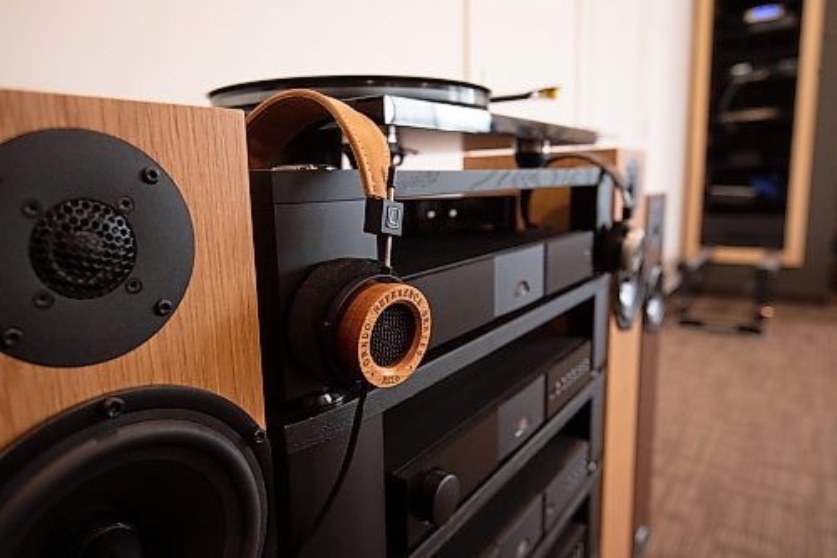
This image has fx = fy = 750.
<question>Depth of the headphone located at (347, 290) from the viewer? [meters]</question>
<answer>around 0.553 m</answer>
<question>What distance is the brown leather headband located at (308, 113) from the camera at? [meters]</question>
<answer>around 0.629 m</answer>
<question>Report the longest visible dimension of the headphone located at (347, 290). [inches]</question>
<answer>around 9.0 in</answer>
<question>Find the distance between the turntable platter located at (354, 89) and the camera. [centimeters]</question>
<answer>around 71.9 cm</answer>
